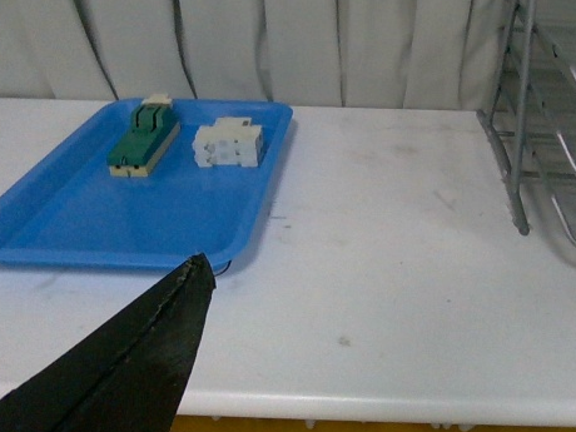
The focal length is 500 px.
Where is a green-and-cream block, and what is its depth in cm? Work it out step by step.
Position in the image: (140, 137)
Edge pixels: (126, 129), (166, 151)
Span in pixels = sqrt((166 - 126)^2 + (151 - 129)^2) = 46 px
Physical span: about 5.7 cm
Depth = focal length * physical span / span in pixels = 500 * 5.7 / 46 = 62.0 cm
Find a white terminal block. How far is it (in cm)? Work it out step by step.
Position in the image: (228, 144)
Edge pixels: (193, 142), (262, 142)
Span in pixels = 262 - 193 = 69 px
Physical span: about 8.2 cm
Depth = focal length * physical span / span in pixels = 500 * 8.2 / 69 = 59.4 cm
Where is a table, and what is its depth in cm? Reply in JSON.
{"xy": [388, 262], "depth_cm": 48.0}
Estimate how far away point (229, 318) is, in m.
0.42
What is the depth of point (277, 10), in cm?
66.8
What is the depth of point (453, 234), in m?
0.52
